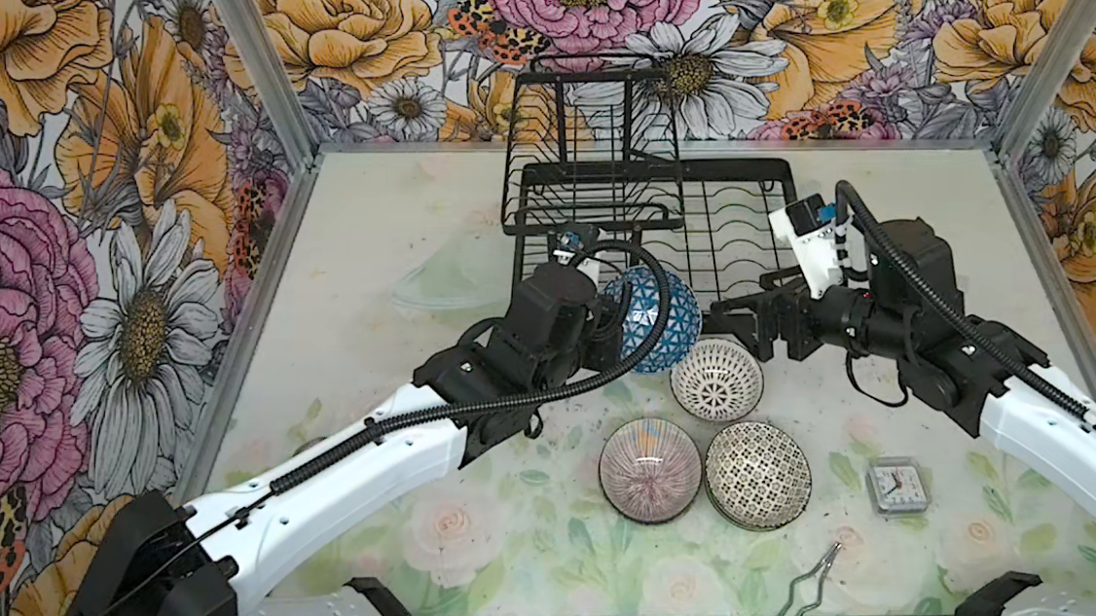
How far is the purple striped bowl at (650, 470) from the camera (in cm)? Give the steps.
Edges: (603, 447), (696, 494)
True size ≈ 11.6 cm
Apparent size = √((696 - 603)² + (494 - 447)²) = 104 px
Focal length ≈ 740 px
Distance = focal length × true size / apparent size = 740 × 11.6 / 104 = 82.5 cm
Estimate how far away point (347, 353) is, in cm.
100.2
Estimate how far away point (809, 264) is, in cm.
69.5
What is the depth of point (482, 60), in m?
1.15
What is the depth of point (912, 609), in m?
0.80
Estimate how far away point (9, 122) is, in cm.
67.5
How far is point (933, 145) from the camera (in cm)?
128.2
